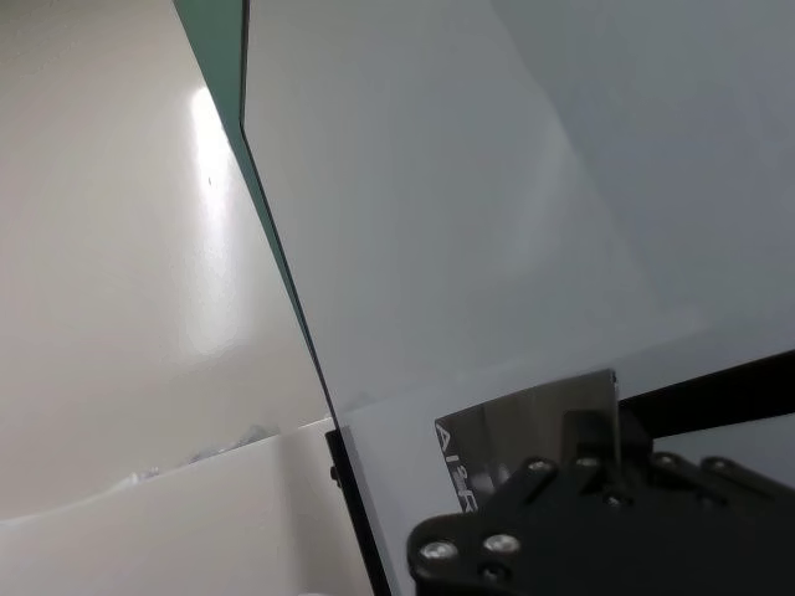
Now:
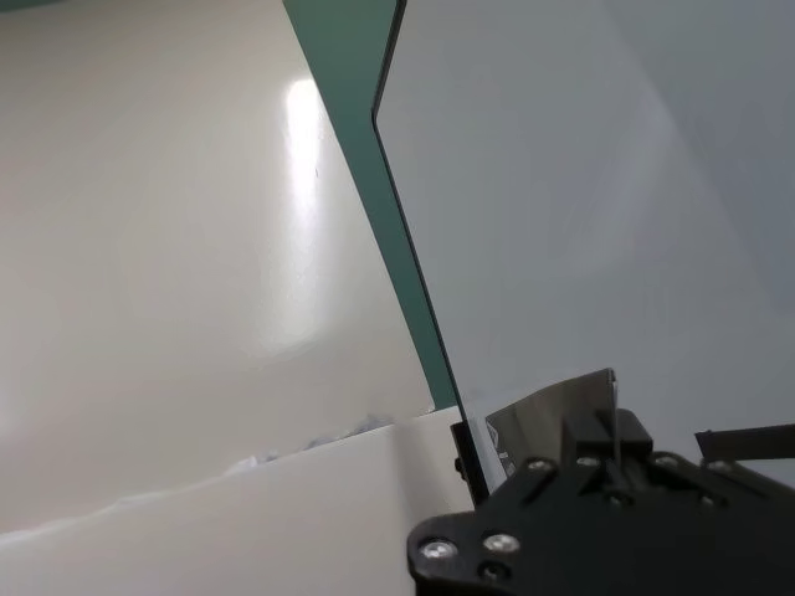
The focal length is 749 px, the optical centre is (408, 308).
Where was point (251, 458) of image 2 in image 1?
[132, 476]
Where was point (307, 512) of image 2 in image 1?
[188, 527]
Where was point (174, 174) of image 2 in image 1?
[59, 183]
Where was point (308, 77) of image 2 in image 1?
[203, 85]
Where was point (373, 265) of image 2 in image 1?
[267, 274]
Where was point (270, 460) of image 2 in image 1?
[151, 476]
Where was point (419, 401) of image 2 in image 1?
[309, 412]
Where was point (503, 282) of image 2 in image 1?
[348, 291]
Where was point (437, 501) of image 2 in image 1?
[322, 510]
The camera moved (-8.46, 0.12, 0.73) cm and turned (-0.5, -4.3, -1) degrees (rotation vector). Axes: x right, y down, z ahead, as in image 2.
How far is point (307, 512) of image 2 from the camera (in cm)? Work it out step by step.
Same point in image 1: (188, 527)
Lens distortion: small
Without the rotation = (188, 527) rotated by (0.5, 4.3, 1) degrees = (245, 513)
Disparity in x = 245 - 307 = -62 px
Pixels from centre = 245 - 408 = -163 px
Depth = (focal length * move right - pixels from centre * move ahead) / disparity = (749 * (-8.46) - (-163) * 0.73) / (-62) = (-6336.54 - (-118.99)) / (-62) = -6217.55 / (-62) = 100.3 cm
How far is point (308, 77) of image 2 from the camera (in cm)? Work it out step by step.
Same point in image 1: (203, 85)
Lens distortion: small
Without the rotation = (203, 85) rotated by (0.5, 4.3, 1) degrees = (266, 79)
Disparity in x = 266 - 308 = -42 px
Pixels from centre = 266 - 408 = -142 px
Depth = (focal length * move right - pixels from centre * move ahead) / disparity = (749 * (-8.46) - (-142) * 0.73) / (-42) = (-6336.54 - (-103.66)) / (-42) = -6232.88 / (-42) = 148.4 cm
